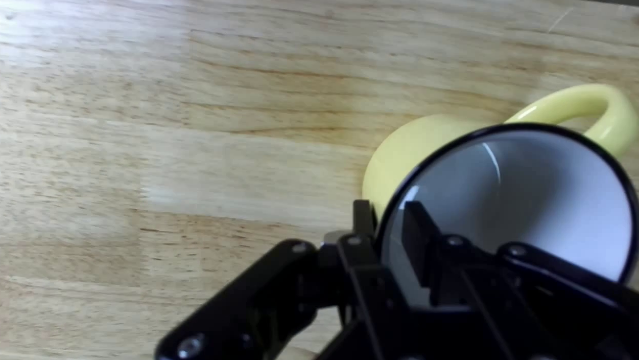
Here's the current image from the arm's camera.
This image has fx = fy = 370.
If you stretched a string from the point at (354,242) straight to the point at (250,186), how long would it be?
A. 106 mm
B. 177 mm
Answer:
A. 106 mm
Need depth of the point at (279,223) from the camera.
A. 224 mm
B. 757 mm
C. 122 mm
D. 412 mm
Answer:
A. 224 mm
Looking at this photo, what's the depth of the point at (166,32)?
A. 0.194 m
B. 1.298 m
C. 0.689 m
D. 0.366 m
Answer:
A. 0.194 m
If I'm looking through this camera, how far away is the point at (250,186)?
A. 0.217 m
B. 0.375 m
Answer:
A. 0.217 m
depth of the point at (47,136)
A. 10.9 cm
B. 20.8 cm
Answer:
B. 20.8 cm
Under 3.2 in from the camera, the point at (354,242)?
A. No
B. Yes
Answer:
A. No
